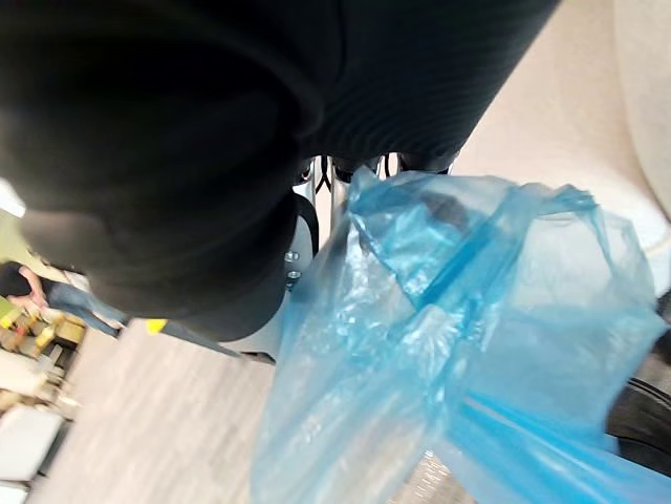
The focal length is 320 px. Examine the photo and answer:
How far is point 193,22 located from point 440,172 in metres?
0.096

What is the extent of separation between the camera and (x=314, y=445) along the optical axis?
0.351 ft

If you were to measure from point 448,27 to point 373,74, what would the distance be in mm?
13

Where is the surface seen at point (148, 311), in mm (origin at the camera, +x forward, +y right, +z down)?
(72, -40, 10)

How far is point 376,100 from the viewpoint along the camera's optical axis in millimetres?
61

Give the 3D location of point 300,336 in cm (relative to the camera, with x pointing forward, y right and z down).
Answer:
(10.9, -0.9, 2.4)

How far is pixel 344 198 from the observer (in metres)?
0.119

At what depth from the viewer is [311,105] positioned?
2.14 inches

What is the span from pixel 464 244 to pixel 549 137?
1.023 ft

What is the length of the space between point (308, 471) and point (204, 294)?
0.246 ft

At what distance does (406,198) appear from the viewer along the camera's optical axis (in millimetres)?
109

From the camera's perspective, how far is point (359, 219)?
0.113m

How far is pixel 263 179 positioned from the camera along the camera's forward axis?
0.057m

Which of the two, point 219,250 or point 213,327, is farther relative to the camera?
point 213,327

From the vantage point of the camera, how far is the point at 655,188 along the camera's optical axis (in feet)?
0.794

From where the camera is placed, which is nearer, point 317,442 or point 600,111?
point 317,442

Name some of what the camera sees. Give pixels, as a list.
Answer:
- crumpled blue bag (471, 345)

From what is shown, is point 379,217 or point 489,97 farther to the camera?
point 379,217
